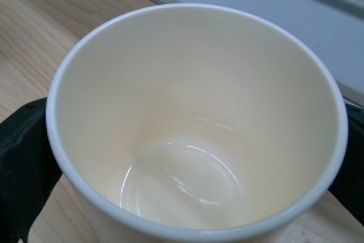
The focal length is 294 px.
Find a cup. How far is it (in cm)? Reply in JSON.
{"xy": [196, 108], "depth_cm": 14.0}
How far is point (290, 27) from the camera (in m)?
0.227
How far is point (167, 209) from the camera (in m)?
0.129
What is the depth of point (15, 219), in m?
0.067
